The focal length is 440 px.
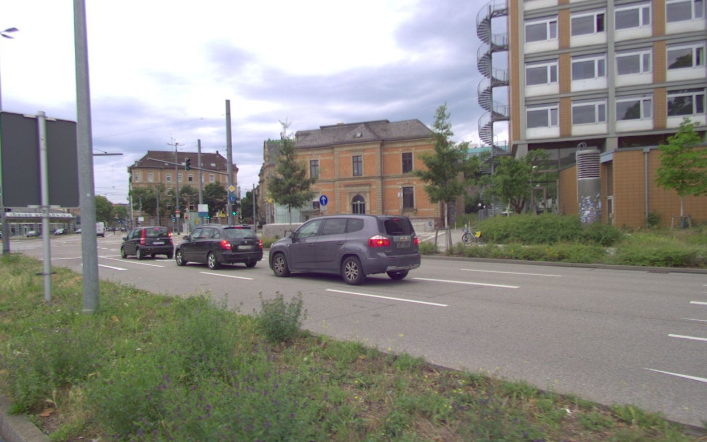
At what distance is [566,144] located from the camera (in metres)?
38.2

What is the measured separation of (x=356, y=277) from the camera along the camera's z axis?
9.86 m

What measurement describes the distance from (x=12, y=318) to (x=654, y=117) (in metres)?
42.4

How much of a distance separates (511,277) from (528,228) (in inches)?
420

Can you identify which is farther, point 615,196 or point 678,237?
point 615,196

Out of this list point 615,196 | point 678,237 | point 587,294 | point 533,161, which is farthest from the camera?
point 533,161

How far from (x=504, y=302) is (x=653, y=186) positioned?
22776 millimetres

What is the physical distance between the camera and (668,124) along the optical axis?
35719 millimetres

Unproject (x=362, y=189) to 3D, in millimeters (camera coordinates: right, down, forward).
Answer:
(1065, -3776, 54871)

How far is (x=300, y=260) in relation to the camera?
11.3 metres

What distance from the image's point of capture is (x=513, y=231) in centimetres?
2292

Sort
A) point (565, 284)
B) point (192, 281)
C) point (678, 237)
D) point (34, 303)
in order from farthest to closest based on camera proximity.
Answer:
point (678, 237)
point (192, 281)
point (565, 284)
point (34, 303)

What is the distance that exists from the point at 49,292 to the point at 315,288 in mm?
5583

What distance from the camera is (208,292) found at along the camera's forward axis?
970cm

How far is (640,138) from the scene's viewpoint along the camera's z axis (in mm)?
36329

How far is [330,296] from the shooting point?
29.0 ft

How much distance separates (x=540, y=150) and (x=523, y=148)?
233 centimetres

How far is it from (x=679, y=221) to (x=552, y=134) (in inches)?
597

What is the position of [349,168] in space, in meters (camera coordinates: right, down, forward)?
(-0.57, -6.32, 55.60)

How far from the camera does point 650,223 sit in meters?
25.4

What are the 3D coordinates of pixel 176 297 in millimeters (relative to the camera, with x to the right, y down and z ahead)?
(-3660, 1529, 9095)

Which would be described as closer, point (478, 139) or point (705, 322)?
point (705, 322)
